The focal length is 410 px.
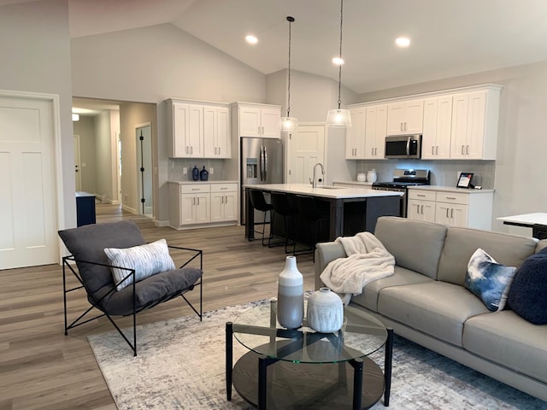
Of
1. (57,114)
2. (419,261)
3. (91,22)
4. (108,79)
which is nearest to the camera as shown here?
(419,261)

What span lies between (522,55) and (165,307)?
5826mm

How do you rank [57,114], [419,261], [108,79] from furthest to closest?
[108,79], [57,114], [419,261]

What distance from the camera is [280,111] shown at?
8.43 metres

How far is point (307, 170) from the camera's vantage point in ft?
27.7

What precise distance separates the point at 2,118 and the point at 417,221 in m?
4.58

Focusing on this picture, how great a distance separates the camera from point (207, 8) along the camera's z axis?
6.83 metres

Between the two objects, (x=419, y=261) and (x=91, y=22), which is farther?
(x=91, y=22)

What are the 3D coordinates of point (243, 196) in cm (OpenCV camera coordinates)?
(-60, -18, 815)

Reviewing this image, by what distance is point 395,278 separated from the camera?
306cm

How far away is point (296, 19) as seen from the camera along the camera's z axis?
251 inches

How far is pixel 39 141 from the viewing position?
4875mm

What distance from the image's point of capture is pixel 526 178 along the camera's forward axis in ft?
19.6

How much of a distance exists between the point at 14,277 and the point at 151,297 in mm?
2701

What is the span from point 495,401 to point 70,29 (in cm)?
687

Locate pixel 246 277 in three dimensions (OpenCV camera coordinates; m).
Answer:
(-0.30, 0.81, 4.58)

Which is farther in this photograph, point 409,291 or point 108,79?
point 108,79

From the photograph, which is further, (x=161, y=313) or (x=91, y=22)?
(x=91, y=22)

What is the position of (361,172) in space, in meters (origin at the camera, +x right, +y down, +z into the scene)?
(1.88, -0.68, 8.70)

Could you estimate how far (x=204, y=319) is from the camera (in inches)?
133

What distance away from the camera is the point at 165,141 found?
25.8 ft

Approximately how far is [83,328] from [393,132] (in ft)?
20.3

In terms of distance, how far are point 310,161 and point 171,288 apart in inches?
231
